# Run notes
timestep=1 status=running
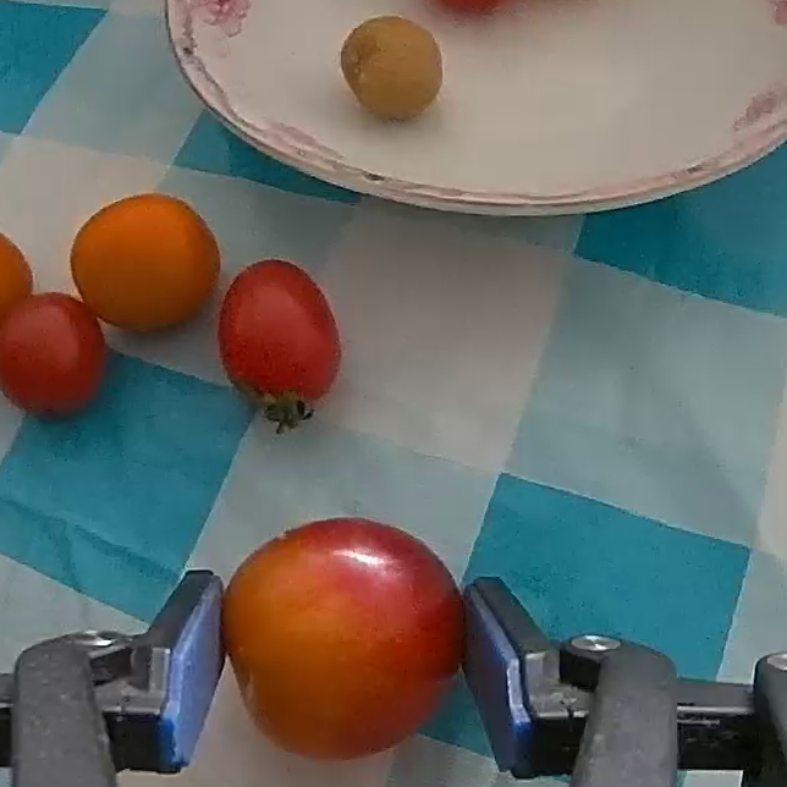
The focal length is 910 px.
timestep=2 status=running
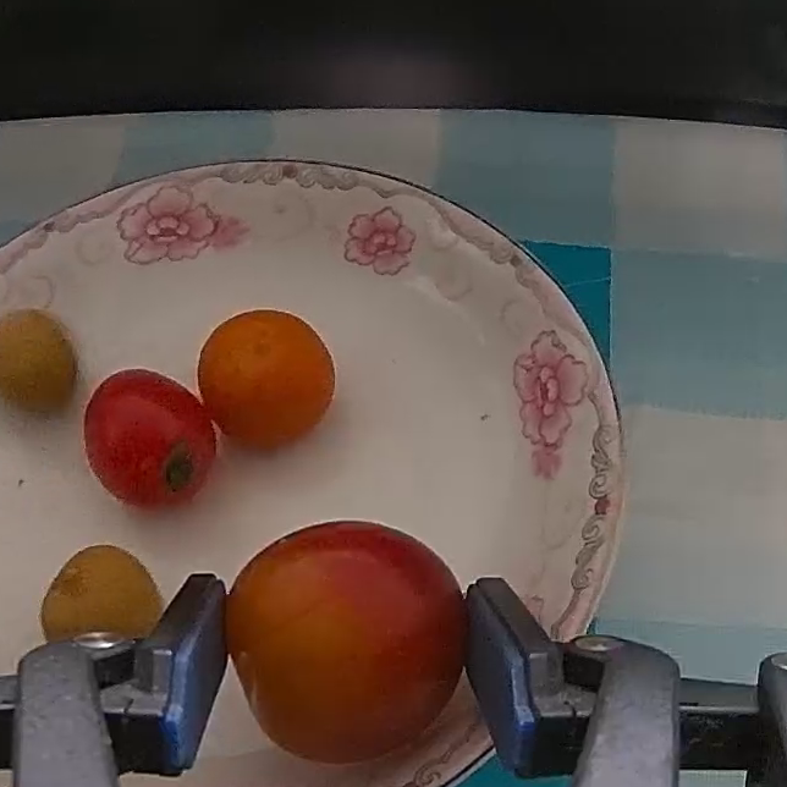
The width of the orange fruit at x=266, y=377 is 31 mm.
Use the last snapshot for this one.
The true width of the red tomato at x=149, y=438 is 32 mm.
